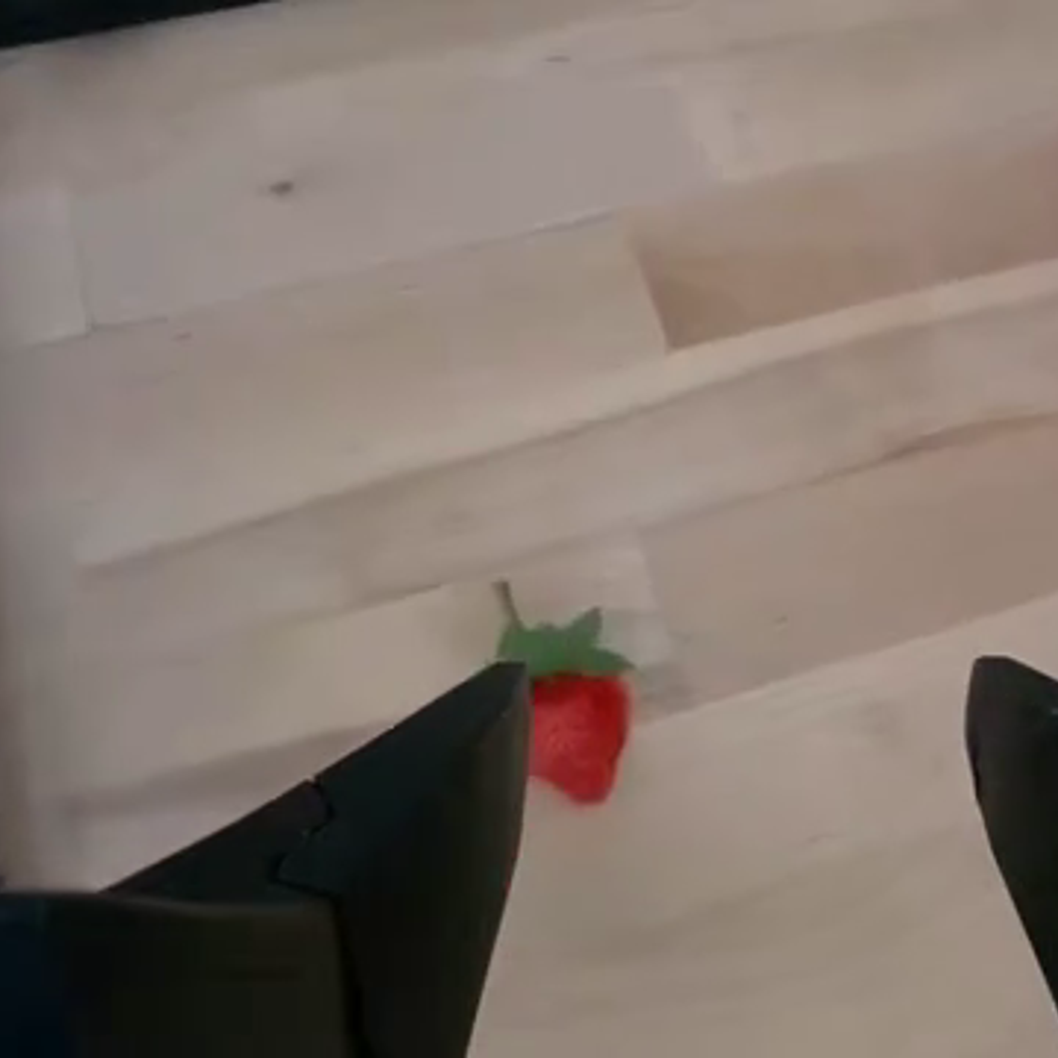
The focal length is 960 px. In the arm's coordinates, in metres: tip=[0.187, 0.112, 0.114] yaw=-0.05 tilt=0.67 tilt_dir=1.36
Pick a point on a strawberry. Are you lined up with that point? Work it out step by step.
Strawberry: pixel (568, 724)
Where the gripper would land, going straight down: (617, 776)
Error right in the picture ≈ -0.012 m
Error up in the picture ≈ 0.011 m
Picture right, in the arm's axes = (cos(yaw), sin(yaw)) = (cos(-0.05), sin(-0.05)) = (0.999, -0.050)
Picture up, in the arm's axes = (-sin(yaw), cos(yaw)) = (0.050, 0.999)
Move = error right × picture right + error up × picture up = -0.012 × (0.999, -0.050) + 0.011 × (0.050, 0.999) = (-0.011, 0.012) m
New position = tip + move = (0.187, 0.112) + (-0.011, 0.012) = (0.176, 0.124) m
Distance to move = √((-0.011)² + 0.012²) = 0.016 m
Lined up (within 0.02 m)? 0.016 < 0.02, so yes
